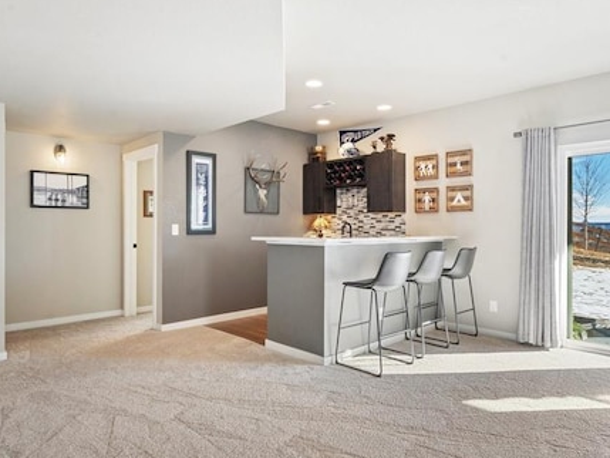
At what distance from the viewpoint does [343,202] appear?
6.38 meters

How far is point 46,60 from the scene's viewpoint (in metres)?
2.73

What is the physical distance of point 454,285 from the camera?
5.10 m

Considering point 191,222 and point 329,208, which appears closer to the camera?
point 191,222

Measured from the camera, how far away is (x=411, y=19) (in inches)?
114

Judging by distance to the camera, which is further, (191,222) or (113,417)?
(191,222)

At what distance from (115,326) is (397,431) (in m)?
3.76

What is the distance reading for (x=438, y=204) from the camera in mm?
5282

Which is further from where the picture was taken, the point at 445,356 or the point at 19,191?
the point at 19,191

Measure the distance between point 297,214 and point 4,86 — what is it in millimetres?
4009

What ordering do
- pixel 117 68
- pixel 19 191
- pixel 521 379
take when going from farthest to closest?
pixel 19 191, pixel 521 379, pixel 117 68

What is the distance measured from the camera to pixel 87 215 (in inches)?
213

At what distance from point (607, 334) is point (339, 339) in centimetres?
259

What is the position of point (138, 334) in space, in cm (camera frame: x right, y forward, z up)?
(-181, 468, -115)

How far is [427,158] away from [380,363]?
2.84 m

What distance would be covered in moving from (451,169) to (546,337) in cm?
202

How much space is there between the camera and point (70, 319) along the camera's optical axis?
528 cm

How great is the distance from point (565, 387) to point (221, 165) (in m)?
4.19

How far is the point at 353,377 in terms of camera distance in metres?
3.44

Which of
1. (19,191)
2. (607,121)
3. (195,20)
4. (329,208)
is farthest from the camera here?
(329,208)

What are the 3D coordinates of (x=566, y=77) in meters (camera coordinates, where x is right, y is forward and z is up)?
(2.45, 4.16, 1.42)

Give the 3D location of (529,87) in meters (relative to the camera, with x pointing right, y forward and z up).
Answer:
(2.26, 4.46, 1.43)

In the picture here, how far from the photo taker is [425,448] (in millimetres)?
2348
